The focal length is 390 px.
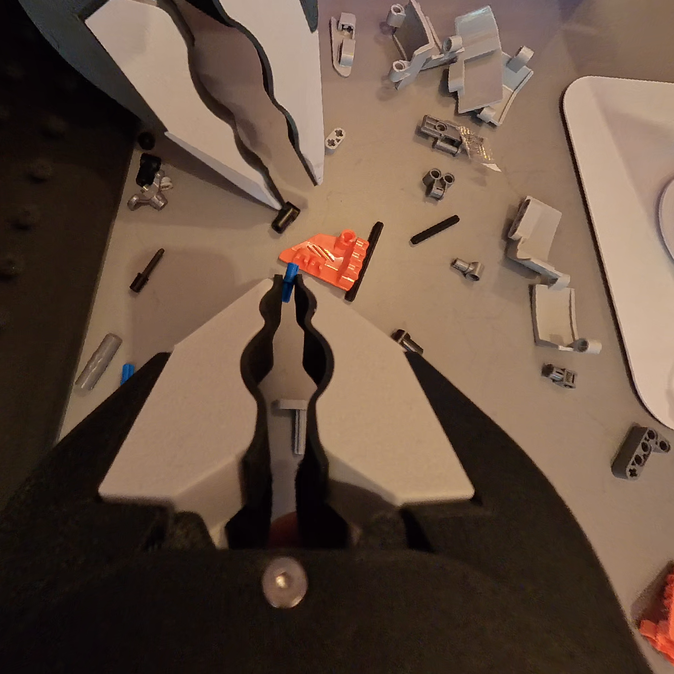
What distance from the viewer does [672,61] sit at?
298mm

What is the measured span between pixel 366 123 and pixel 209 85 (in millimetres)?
90

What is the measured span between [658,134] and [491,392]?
21.7 centimetres

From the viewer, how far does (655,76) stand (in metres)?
0.290

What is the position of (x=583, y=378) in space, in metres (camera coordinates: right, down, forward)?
(0.128, 0.021, 0.227)

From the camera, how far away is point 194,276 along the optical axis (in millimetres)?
175

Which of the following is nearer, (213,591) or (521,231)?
(213,591)

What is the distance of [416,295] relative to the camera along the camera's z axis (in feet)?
0.681

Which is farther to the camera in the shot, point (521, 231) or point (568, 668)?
point (521, 231)

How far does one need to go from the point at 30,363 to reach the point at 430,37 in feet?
0.832

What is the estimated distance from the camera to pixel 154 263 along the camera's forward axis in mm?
166

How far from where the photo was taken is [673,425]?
0.233m

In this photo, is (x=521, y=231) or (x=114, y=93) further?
(x=521, y=231)

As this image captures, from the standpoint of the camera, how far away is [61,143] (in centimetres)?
14.8

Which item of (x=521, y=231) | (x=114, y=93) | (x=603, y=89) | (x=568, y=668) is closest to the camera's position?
(x=568, y=668)

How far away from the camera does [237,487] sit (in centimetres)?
7.0

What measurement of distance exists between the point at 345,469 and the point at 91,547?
41mm

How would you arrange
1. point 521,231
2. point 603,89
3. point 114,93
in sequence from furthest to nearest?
point 603,89 > point 521,231 > point 114,93

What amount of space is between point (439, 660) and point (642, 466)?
0.722 feet

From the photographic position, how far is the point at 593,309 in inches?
9.35

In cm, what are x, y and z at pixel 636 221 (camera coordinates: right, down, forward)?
(17.7, -7.2, 25.5)

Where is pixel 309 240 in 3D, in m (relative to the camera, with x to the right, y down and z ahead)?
(-0.015, -0.050, 0.193)

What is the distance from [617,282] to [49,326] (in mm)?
292
